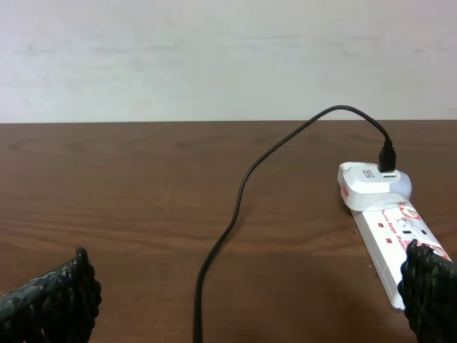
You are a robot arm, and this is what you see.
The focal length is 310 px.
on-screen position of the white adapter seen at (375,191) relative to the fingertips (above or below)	Above
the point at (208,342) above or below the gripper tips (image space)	Below
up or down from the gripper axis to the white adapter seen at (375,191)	Down
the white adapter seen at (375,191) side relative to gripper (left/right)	Right
